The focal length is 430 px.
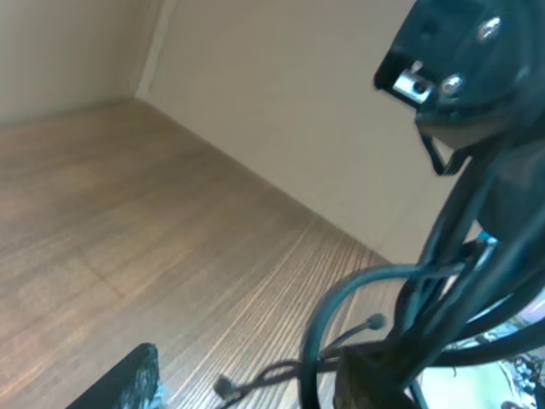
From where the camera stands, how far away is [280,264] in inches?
29.05

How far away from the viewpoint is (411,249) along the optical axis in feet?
2.925

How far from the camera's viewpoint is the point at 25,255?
522 mm

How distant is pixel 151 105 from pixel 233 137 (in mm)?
224

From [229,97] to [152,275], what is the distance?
48.3 centimetres

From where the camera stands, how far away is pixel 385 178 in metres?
0.863

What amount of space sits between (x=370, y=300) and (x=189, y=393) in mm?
406

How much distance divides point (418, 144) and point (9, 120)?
73.9cm

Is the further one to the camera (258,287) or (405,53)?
(258,287)

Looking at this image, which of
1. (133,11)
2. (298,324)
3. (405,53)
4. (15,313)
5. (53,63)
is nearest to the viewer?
(405,53)

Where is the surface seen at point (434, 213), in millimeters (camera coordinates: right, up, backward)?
(316, -19, -850)

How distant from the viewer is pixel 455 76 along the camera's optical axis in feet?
0.537

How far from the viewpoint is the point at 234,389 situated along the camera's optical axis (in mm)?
504

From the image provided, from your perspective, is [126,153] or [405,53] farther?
[126,153]

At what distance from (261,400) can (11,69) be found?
0.636m

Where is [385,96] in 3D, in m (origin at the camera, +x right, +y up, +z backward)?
(0.210, 0.201, -0.811)

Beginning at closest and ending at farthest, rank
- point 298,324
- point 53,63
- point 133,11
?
point 298,324 < point 53,63 < point 133,11

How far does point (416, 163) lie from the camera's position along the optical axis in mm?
831

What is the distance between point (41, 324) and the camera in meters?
0.461

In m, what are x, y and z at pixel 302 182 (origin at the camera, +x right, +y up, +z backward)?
(0.064, 0.048, -0.932)

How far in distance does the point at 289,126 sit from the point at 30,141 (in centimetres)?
49.2

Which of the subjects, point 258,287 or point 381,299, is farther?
point 381,299

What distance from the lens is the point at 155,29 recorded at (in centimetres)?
93.4
